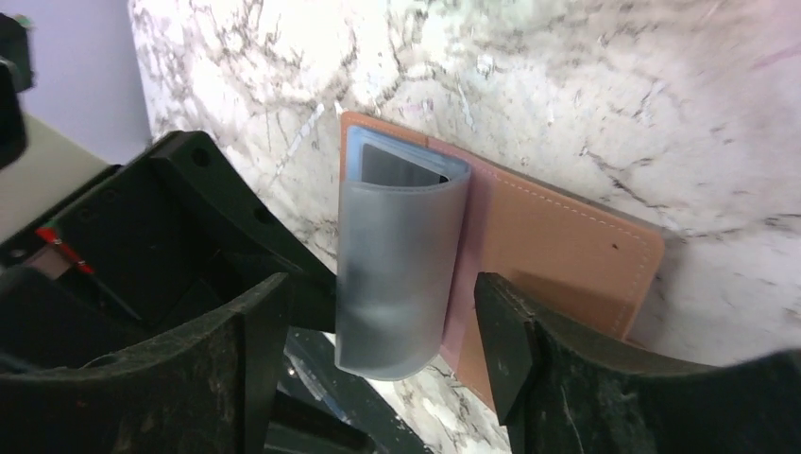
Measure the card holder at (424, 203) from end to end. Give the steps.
Actual span: about 10.3 cm
Edges: (381, 378), (409, 143)
Apparent span = sqrt((409 - 381)^2 + (378 - 143)^2) = 237 px
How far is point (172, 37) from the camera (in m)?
0.414
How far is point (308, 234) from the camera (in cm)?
29.4
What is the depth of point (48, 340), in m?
0.110
